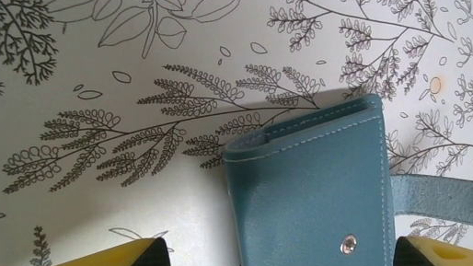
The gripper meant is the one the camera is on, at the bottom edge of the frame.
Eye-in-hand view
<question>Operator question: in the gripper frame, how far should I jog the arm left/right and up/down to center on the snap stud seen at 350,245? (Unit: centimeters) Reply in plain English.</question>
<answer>Move 2.9 centimeters right and 3.7 centimeters down.</answer>
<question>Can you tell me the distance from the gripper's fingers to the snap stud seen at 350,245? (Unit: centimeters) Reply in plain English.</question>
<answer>That's about 6.2 centimeters.</answer>
